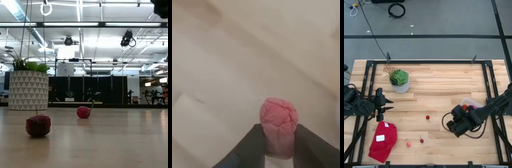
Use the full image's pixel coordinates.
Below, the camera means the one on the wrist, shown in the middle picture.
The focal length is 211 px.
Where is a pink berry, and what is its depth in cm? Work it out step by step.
Location: (279, 122)
Edges: (263, 128), (296, 128)
Size in the image = 296 - 263 = 33 px
Physical size ≈ 1.6 cm
Depth = focal length * physical size / size in the image = 211 * 1.6 / 33 = 10.2 cm
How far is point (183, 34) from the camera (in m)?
0.223
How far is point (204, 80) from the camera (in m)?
0.218
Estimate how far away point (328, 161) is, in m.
0.067
